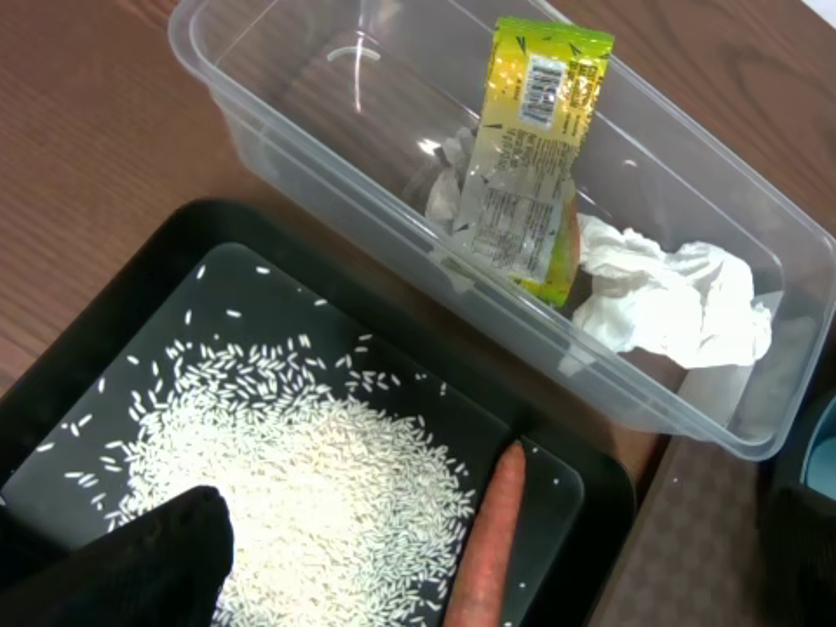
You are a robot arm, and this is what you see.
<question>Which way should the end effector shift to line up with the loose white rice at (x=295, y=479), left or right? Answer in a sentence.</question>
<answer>With respect to the fingers, the loose white rice at (x=295, y=479) is located on the left.</answer>
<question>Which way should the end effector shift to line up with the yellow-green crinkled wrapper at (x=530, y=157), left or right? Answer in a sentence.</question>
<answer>With respect to the fingers, the yellow-green crinkled wrapper at (x=530, y=157) is located on the right.</answer>
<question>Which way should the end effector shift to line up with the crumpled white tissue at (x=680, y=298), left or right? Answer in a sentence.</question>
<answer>With respect to the fingers, the crumpled white tissue at (x=680, y=298) is located on the right.</answer>
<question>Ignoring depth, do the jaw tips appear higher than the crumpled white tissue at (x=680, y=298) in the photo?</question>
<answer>Nope.</answer>
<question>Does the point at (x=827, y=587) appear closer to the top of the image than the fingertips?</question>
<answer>Nope.</answer>
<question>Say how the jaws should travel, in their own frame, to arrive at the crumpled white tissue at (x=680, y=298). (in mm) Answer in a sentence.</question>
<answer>The TCP reaches the crumpled white tissue at (x=680, y=298) after a tool-frame translation of 101mm right, 55mm down and 208mm forward.</answer>
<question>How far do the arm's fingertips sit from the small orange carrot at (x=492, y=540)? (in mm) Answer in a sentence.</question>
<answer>The distance separating the small orange carrot at (x=492, y=540) from the fingertips is 209mm.</answer>
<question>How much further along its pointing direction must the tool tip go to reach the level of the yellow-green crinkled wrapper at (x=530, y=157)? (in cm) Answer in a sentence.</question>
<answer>To be level with the yellow-green crinkled wrapper at (x=530, y=157), the gripper must still advance 20.7cm.</answer>
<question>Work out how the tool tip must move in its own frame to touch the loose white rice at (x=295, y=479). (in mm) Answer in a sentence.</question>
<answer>In the tool frame, the offset from the fingertips to the loose white rice at (x=295, y=479) is 97mm left, 125mm down and 144mm forward.</answer>
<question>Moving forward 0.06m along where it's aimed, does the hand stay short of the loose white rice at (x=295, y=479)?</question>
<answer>yep</answer>
